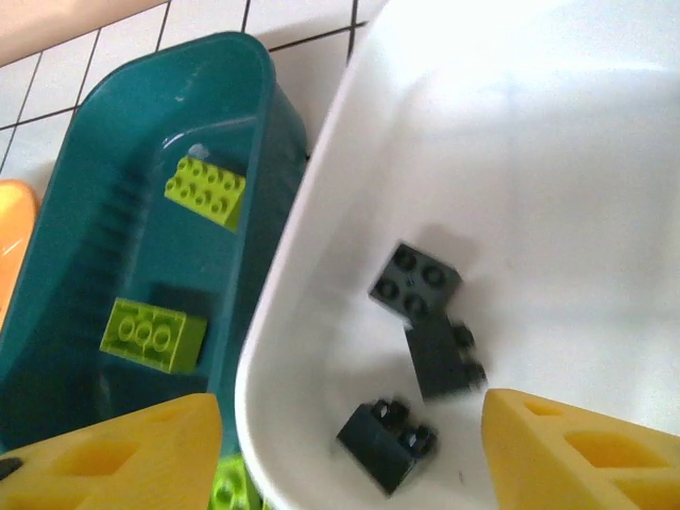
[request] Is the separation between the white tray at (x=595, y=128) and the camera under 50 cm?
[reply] Yes.
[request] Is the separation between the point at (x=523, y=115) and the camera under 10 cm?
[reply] No.
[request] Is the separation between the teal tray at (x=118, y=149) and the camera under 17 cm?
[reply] No.
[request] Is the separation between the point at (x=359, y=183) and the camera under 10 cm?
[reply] No.
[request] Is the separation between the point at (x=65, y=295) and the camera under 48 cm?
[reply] Yes.
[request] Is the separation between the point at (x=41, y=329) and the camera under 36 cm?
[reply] Yes.
